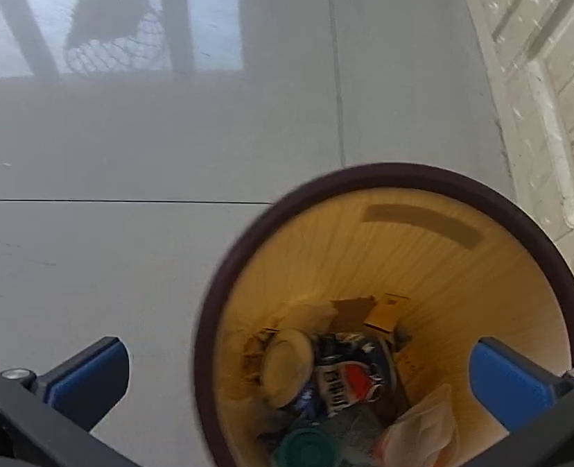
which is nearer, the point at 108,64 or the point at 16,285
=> point at 16,285
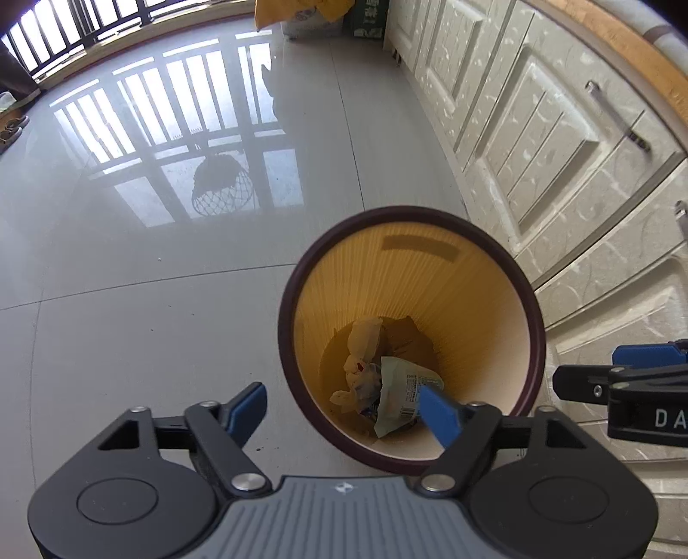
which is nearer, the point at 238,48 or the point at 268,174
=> point at 268,174
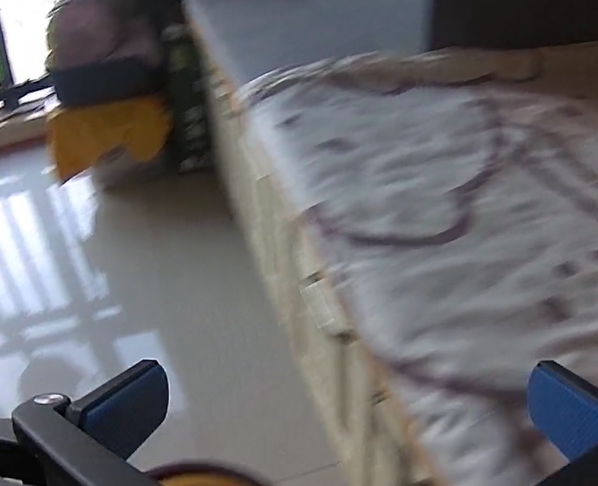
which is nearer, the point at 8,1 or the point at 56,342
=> point at 56,342
